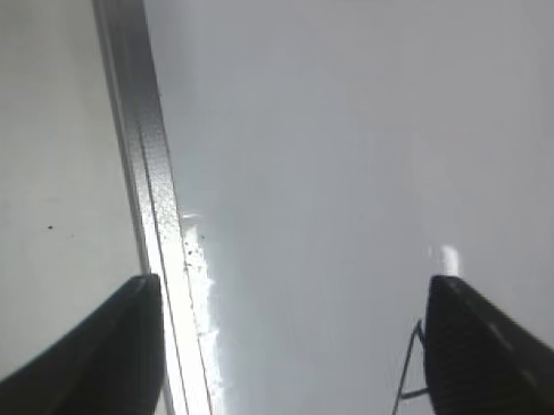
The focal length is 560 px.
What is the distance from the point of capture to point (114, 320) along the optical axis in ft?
0.32

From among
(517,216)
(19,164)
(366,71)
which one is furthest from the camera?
(517,216)

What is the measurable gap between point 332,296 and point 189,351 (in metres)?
0.07

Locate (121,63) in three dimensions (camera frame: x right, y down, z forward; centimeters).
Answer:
(-6.4, -6.0, 22.7)

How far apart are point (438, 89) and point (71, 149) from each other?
0.18 meters

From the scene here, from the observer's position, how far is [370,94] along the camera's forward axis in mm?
270

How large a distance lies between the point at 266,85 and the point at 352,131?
0.161 ft

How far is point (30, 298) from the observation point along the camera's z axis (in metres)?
0.24

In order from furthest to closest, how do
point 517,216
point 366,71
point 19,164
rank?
point 517,216, point 366,71, point 19,164

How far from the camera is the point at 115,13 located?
223mm

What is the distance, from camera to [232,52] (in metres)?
0.24

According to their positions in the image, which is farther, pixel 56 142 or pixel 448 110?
pixel 448 110

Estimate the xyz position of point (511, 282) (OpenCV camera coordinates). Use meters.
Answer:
(0.133, 0.042, 0.324)

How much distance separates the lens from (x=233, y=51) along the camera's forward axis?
243 millimetres

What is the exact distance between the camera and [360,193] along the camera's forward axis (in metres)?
0.28

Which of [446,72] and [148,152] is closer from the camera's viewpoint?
[148,152]

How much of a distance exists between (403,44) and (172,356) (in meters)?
0.18

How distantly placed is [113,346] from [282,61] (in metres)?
0.18

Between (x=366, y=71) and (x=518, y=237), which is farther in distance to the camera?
(x=518, y=237)

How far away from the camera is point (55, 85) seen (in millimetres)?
226

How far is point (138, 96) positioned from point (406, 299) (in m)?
0.17

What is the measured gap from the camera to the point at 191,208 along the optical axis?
0.25 meters

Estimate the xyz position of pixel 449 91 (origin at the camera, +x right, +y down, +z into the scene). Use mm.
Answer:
(89, -60, 286)
